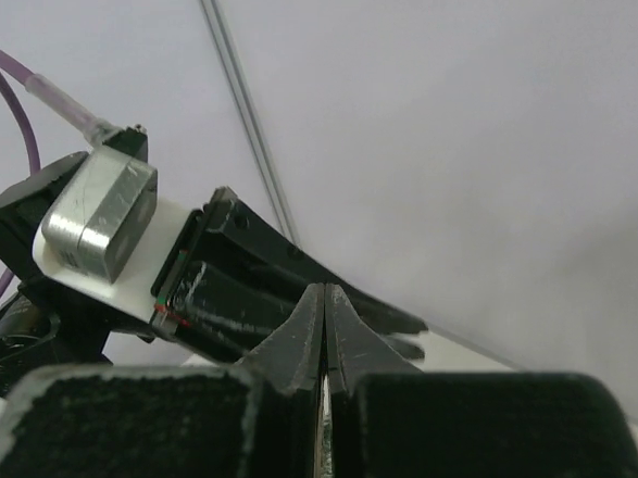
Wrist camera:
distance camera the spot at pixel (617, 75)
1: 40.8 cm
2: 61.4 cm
1
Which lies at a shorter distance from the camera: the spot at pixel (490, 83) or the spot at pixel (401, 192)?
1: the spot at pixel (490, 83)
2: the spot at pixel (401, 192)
1
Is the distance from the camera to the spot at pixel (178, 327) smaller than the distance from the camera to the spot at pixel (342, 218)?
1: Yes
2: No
1
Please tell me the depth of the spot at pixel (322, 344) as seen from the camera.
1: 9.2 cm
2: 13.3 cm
1
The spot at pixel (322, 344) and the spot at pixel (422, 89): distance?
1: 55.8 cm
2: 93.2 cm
1
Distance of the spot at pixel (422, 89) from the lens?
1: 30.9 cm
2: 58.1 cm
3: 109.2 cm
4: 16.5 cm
2
